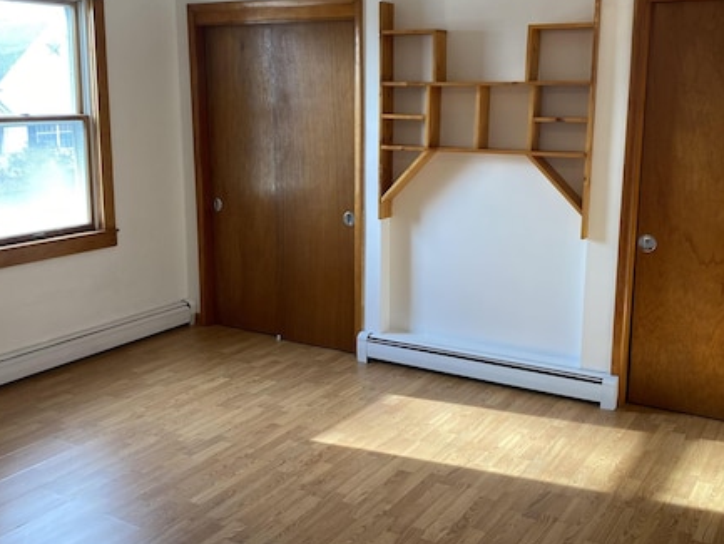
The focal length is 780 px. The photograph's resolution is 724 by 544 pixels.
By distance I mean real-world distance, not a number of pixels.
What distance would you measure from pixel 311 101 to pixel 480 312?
168cm

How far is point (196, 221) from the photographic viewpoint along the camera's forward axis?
17.9 feet

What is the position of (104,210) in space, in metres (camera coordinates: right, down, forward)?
(-1.61, -0.39, 4.89)

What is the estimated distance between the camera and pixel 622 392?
163 inches

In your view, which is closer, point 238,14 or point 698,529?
point 698,529

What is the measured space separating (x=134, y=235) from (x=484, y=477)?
9.54 feet

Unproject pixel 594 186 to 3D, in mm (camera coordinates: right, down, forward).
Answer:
(1207, -443, 4002)

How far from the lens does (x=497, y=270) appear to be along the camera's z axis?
4.50m

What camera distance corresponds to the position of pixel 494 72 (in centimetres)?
428

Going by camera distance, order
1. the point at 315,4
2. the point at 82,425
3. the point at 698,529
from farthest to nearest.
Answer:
1. the point at 315,4
2. the point at 82,425
3. the point at 698,529

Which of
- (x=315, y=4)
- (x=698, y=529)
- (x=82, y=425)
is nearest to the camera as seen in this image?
(x=698, y=529)

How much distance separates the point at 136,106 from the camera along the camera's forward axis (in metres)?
5.03

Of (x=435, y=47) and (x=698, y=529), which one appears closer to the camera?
(x=698, y=529)

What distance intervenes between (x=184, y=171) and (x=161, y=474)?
2.58m

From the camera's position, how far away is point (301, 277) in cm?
514

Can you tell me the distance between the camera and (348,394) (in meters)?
4.33

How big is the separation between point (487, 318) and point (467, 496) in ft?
5.02

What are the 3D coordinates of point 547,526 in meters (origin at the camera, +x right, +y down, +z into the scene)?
(0.71, 0.98, 3.02)

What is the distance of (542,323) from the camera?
4419mm

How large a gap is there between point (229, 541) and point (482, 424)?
4.98 ft

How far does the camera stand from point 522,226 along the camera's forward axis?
4.36m

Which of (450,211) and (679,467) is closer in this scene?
(679,467)

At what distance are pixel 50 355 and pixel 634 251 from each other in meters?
3.34
